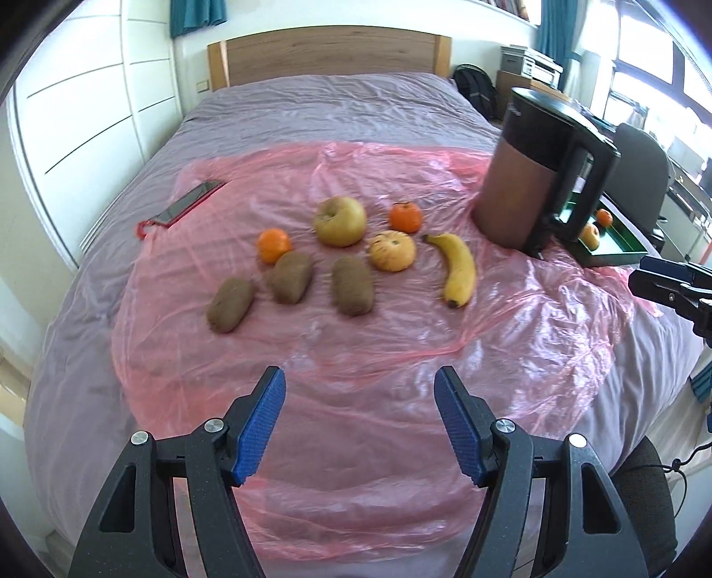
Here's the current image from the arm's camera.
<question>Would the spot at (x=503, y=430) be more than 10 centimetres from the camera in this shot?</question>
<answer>no</answer>
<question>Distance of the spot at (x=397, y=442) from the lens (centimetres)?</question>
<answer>18.8 centimetres</answer>
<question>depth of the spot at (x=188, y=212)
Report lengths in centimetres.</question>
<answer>41.5 centimetres</answer>
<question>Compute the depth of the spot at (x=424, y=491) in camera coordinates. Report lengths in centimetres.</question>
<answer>16.0 centimetres</answer>
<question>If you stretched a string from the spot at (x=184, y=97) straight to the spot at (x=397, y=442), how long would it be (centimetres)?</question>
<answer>210.7 centimetres</answer>
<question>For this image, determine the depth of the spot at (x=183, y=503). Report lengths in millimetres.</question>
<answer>139 millimetres</answer>
